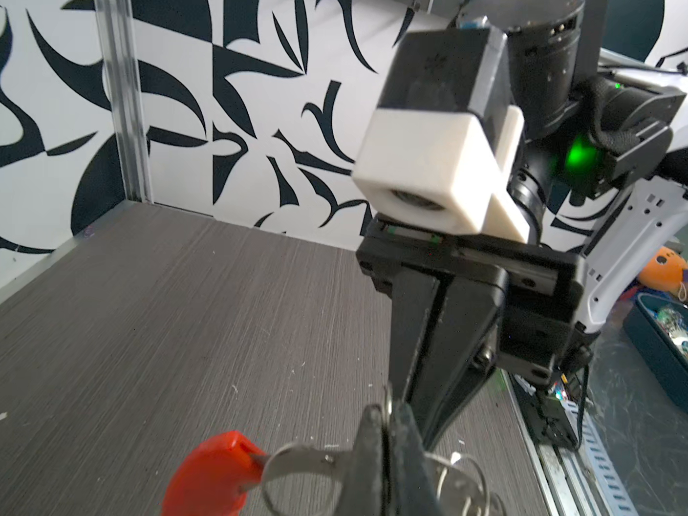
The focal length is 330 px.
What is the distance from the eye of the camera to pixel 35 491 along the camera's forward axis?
339 millimetres

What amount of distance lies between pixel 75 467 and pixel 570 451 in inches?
22.89

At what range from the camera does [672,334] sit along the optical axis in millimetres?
578

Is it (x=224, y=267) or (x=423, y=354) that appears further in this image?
(x=224, y=267)

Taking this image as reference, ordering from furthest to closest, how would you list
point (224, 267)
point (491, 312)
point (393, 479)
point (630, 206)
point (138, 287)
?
1. point (224, 267)
2. point (138, 287)
3. point (630, 206)
4. point (491, 312)
5. point (393, 479)

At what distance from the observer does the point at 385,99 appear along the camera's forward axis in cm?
9.0

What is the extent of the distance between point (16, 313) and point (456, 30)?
0.595m

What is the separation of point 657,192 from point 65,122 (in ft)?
2.708

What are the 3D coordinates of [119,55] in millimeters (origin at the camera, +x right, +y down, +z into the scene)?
(-378, -324, 592)

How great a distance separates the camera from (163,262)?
582 mm

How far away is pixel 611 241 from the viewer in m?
0.365

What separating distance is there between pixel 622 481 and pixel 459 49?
592 mm

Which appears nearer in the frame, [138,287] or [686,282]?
[138,287]

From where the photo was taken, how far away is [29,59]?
478 mm

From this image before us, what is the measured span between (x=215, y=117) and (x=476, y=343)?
2.192ft

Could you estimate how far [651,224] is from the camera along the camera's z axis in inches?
13.11

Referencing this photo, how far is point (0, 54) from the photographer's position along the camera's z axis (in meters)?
0.446

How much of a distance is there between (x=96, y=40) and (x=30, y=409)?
513 mm

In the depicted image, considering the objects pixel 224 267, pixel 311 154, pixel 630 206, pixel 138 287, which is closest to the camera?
pixel 630 206

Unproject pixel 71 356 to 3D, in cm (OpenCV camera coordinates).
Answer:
(-31.7, 10.7, 43.8)

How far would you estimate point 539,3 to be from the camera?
13.0 centimetres

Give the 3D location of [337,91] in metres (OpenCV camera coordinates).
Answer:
(-0.009, -0.291, 0.599)

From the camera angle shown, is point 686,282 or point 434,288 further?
point 686,282
